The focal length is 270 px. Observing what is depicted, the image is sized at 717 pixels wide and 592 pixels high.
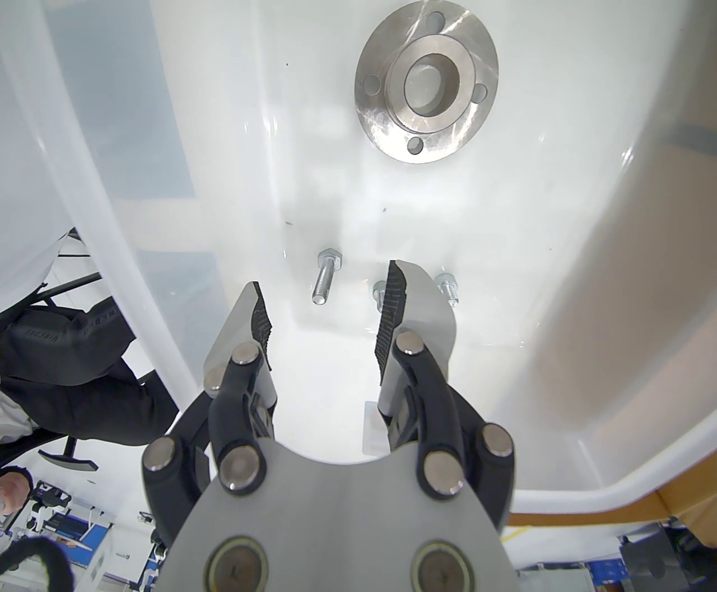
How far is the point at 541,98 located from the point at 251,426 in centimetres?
16.1

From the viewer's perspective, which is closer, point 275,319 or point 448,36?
point 448,36

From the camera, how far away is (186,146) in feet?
0.442

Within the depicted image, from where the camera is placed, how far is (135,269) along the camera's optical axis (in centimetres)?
6.3

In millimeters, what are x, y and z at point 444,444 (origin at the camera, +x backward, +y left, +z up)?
(-62, -23, -38)

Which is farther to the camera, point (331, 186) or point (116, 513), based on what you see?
point (116, 513)

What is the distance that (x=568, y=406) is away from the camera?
5.77 inches

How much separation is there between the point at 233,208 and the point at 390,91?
102 mm

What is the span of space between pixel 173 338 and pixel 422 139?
0.120 meters

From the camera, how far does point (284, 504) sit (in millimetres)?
52

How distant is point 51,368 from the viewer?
0.602 m

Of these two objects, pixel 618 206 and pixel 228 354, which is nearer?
pixel 228 354

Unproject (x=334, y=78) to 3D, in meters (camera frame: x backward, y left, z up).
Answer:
(-0.112, 0.005, 0.089)

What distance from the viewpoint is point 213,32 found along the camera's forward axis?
10.6 centimetres

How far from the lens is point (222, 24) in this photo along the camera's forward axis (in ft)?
0.341

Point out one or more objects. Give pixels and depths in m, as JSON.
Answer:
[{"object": "steel flange", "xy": [426, 81], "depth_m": 0.099}, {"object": "white tray", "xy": [532, 236], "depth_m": 0.140}]

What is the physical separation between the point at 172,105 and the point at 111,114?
0.034 meters

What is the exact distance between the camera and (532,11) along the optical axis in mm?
90
